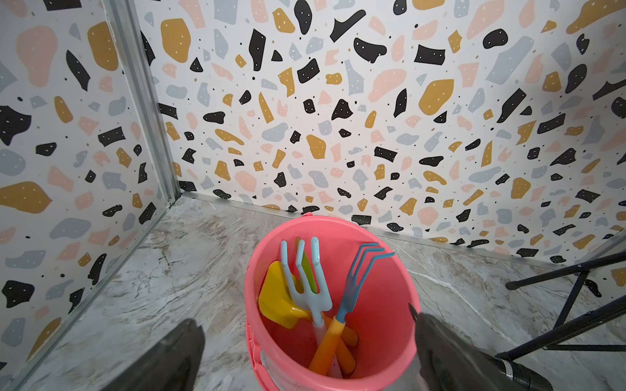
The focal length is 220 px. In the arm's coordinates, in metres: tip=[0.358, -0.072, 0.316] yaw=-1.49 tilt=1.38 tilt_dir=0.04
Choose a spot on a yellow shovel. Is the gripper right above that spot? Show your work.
Yellow shovel: at (275, 305)
Spot straight below the gripper: below the picture
Gap right in the picture ≈ -0.008 m
Gap up in the picture ≈ 0.117 m
Picture right, in the arm's axes = (cos(yaw), sin(yaw)) = (cos(-1.49), sin(-1.49)) = (0.081, -0.997)
Picture up, in the arm's axes = (-sin(yaw), cos(yaw)) = (0.997, 0.081)
Move = gap right × picture right + gap up × picture up = -0.008 × (0.081, -0.997) + 0.117 × (0.997, 0.081) = (0.116, 0.017) m
Target = tip + move = (0.358, -0.072) + (0.116, 0.017) = (0.474, -0.055) m
Length of the move = √(0.116² + 0.017²) = 0.117 m
Lined up (within 0.02 m)? 0.117 ≥ 0.02, so no
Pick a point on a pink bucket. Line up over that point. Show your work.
Pink bucket: at (390, 338)
Spot straight below the gripper: below the picture
Gap right in the picture ≈ 0.137 m
Gap up in the picture ≈ 0.074 m
Picture right, in the arm's axes = (cos(yaw), sin(yaw)) = (cos(-1.49), sin(-1.49)) = (0.081, -0.997)
Picture up, in the arm's axes = (-sin(yaw), cos(yaw)) = (0.997, 0.081)
Move = gap right × picture right + gap up × picture up = 0.137 × (0.081, -0.997) + 0.074 × (0.997, 0.081) = (0.085, -0.131) m
Target = tip + move = (0.358, -0.072) + (0.085, -0.131) = (0.443, -0.203) m
Length of the move = √(0.085² + (-0.131)²) = 0.156 m
Already lined up (within 0.02 m)? 0.156 ≥ 0.02, so no
